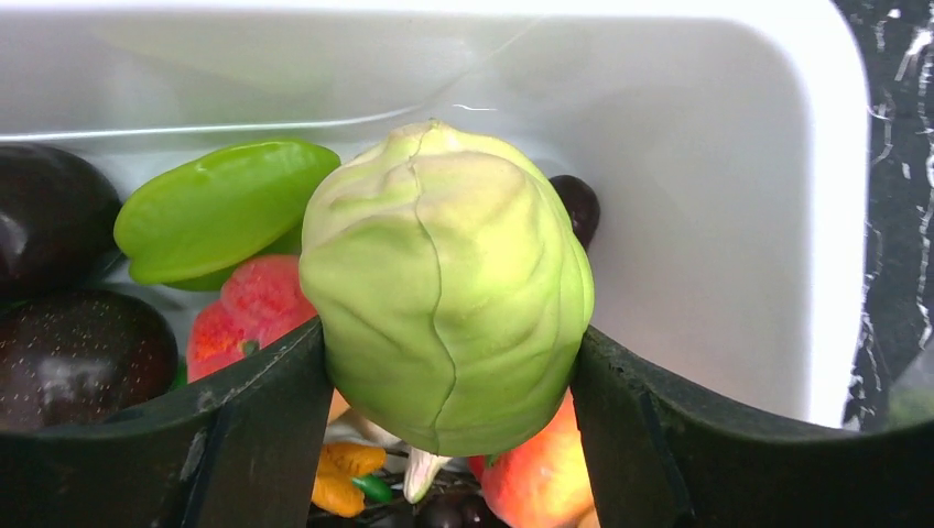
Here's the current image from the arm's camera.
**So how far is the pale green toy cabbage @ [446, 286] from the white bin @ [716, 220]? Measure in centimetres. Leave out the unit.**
10.6

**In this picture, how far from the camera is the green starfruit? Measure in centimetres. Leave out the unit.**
18.9

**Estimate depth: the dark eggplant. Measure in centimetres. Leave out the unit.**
17.0

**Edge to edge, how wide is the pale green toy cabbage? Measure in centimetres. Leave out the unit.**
7.0

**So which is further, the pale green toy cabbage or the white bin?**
white bin

